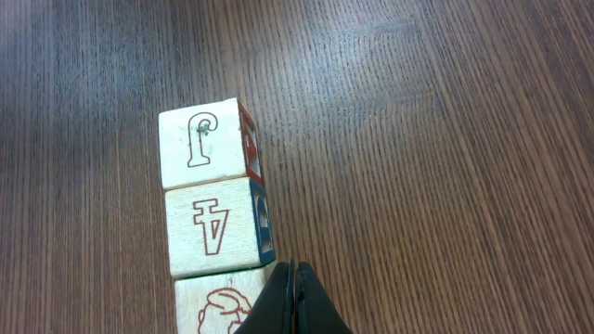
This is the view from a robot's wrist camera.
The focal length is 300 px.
Q: Say how far the spot at <464, 122> is from the spot at <216, 277>. Answer in meters.
A: ~0.116 metres.
Q: how far away is the spot at <253, 214> from the camera in this shot
Answer in meters.
A: ~0.099 metres.
Q: How far away from the viewer does the spot at <100, 135> sit in meters?
A: ~0.144 metres.
Q: Tell me the distance from the camera to the spot at <171, 138>. Answer in meters.
A: ~0.107 metres.
Q: If you stretched a string from the spot at <171, 138> straight to the spot at <400, 160>, how long would it be in meters?
A: ~0.091 metres.
